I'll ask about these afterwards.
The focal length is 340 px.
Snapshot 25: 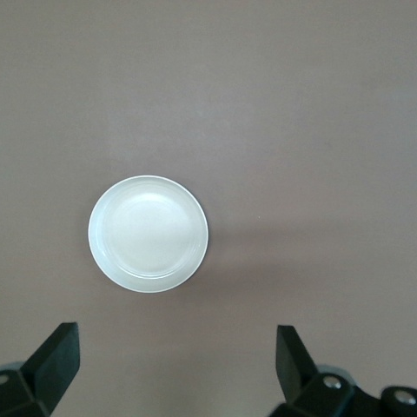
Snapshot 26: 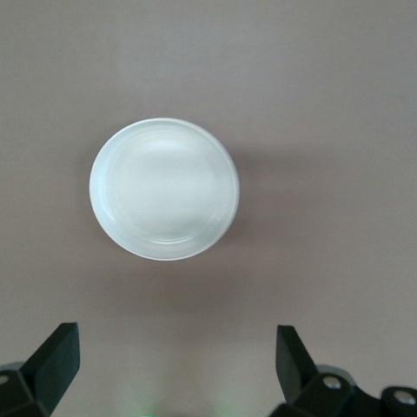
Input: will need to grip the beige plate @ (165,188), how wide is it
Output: 8.0 inches
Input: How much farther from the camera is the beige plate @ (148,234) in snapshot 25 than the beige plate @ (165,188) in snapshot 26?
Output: 4.2 inches
